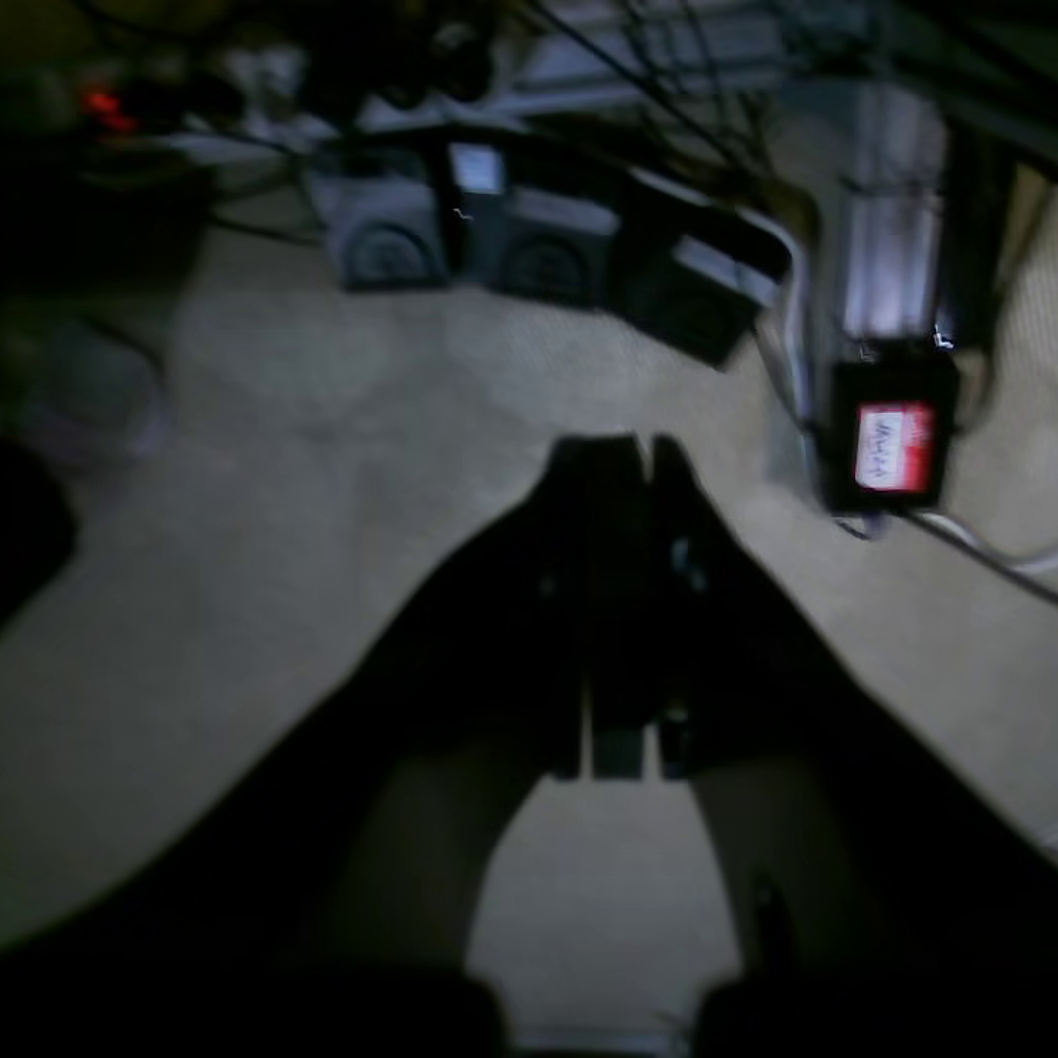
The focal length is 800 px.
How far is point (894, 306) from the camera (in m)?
0.61
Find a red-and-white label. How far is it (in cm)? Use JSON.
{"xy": [894, 450], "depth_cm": 65.6}
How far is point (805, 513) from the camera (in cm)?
77.8
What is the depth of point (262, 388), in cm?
72.9
